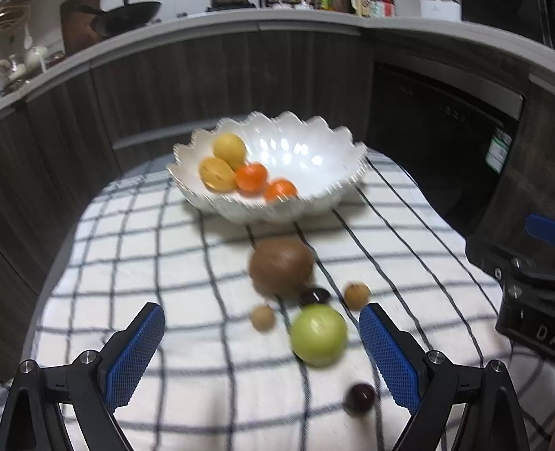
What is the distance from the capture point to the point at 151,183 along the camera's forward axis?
1.355 feet

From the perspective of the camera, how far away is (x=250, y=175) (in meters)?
0.338

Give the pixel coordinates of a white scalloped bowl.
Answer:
(330, 187)

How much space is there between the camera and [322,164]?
0.410 metres

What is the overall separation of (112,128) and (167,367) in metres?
0.892

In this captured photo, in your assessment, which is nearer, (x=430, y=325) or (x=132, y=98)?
(x=430, y=325)

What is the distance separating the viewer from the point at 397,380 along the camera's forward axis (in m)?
0.068

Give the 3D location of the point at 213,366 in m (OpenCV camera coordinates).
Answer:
(-0.053, 0.119, 0.184)

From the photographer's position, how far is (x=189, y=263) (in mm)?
275

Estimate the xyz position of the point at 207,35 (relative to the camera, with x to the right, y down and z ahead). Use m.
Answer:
(-0.211, -0.609, 0.606)

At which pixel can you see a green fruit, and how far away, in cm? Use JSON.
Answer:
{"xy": [318, 336], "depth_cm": 16.8}

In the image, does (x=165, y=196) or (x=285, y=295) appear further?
(x=165, y=196)

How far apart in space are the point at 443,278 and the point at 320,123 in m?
0.324

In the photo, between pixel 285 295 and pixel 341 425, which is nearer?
pixel 341 425

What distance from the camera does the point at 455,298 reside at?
22.3 centimetres

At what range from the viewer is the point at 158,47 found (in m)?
0.591

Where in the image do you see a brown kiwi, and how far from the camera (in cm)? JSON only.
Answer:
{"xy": [281, 266], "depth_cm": 21.7}

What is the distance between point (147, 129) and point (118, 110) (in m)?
0.138

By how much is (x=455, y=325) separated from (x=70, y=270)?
0.480 m

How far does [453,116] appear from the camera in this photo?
45.2 cm

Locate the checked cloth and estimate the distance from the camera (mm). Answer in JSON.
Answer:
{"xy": [167, 268], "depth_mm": 267}
